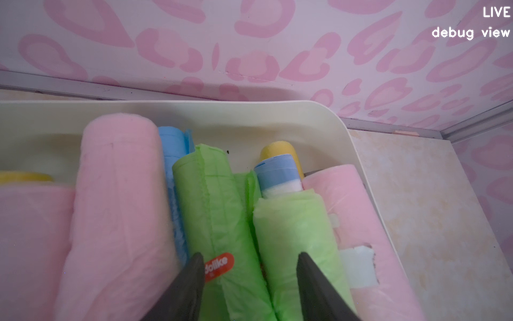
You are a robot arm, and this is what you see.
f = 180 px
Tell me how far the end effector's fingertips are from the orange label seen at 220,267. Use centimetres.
2.1 cm
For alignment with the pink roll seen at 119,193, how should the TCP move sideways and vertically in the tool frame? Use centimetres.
6.9 cm left / 3.1 cm up
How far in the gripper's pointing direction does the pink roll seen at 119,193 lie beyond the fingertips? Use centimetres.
1.4 cm
